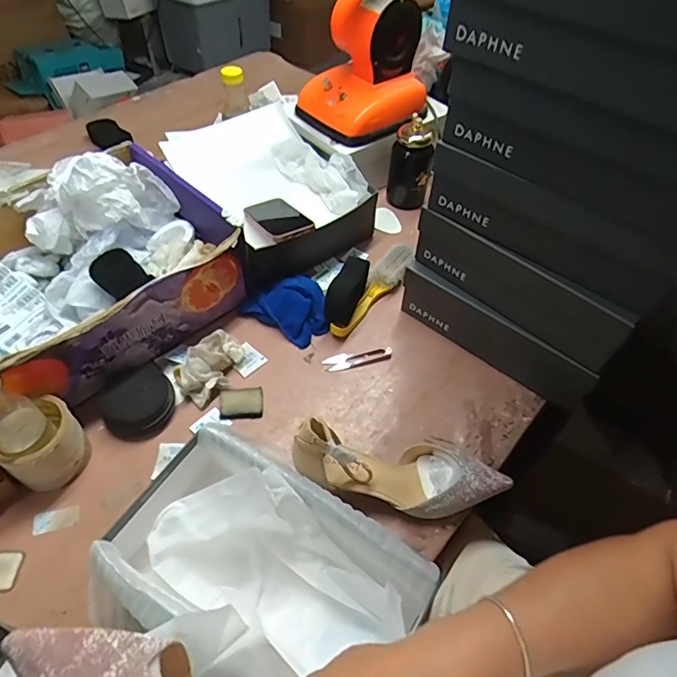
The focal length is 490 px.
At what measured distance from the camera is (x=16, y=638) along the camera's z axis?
26.5 cm

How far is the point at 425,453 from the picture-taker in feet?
2.008

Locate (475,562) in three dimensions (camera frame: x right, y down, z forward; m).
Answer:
(0.166, 0.271, 0.593)

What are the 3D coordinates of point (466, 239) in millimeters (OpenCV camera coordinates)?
(168, -129, 640)

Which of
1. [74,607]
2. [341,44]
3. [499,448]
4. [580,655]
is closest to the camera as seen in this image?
[580,655]

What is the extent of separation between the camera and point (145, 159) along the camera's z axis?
776 millimetres

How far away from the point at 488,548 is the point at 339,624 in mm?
216

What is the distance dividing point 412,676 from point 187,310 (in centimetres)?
53.0

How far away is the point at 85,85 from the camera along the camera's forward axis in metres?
2.155

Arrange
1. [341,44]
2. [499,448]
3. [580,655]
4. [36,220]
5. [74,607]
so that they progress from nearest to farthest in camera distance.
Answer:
[580,655] → [74,607] → [499,448] → [36,220] → [341,44]

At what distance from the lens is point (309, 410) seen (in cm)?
67.4

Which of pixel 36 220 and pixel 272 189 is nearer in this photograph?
pixel 36 220

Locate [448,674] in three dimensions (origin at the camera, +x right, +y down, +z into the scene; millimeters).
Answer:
(71, 217, 316)

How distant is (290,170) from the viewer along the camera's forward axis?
0.882 meters

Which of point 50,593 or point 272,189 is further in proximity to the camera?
point 272,189

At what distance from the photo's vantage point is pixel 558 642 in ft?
1.083

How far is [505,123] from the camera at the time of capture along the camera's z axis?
51.7 centimetres

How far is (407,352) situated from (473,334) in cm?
10.1

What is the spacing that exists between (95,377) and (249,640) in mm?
404

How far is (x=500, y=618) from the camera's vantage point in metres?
0.337

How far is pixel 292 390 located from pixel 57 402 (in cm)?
29.2

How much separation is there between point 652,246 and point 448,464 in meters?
0.322

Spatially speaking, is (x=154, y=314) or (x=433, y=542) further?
(x=154, y=314)
